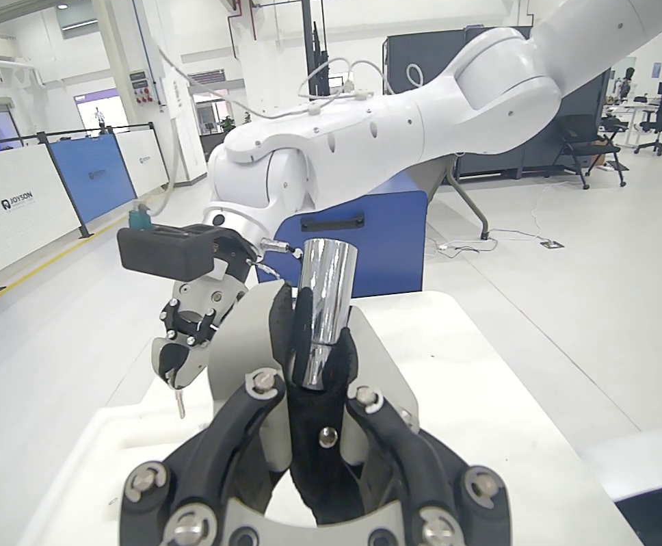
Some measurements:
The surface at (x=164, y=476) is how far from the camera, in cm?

~6.6 cm

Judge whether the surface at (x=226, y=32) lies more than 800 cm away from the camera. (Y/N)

N

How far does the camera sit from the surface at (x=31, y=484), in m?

~0.985 m

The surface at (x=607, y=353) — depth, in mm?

~1407 mm

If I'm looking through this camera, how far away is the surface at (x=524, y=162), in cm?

~425.0 cm

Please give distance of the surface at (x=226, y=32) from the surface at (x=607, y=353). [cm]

~757.6 cm

